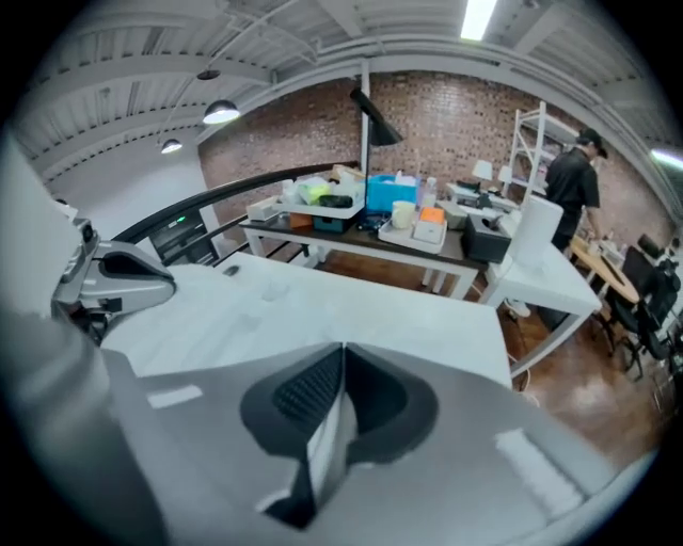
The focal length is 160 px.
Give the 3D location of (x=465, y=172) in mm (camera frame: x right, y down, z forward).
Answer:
(1698, -1305, 1727)

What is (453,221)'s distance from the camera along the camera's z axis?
593 millimetres

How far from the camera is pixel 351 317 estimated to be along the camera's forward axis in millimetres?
297

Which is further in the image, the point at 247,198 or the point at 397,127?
the point at 247,198

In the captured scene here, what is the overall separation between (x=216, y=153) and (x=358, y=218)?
5462 mm

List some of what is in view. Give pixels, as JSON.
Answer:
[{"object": "person", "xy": [571, 187]}, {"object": "white fabric", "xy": [322, 453]}]

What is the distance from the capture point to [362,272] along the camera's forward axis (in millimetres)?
1609

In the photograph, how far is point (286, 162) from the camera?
279.0cm

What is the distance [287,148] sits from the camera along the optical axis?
260.3cm

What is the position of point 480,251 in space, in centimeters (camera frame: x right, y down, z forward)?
(41.8, -4.5, 40.3)

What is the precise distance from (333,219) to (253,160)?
389.9 cm

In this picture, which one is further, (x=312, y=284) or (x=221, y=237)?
(x=221, y=237)

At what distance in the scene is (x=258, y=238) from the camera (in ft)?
3.02

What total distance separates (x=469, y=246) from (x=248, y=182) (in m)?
1.19

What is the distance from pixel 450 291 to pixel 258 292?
655 mm

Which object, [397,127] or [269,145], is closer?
[397,127]

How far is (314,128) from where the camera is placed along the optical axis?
2229 millimetres

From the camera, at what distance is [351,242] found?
58.3cm
